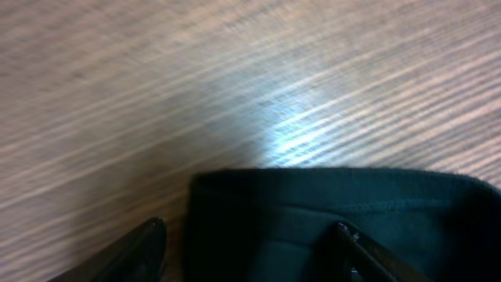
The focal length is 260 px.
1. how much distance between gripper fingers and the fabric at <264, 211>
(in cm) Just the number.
1.1
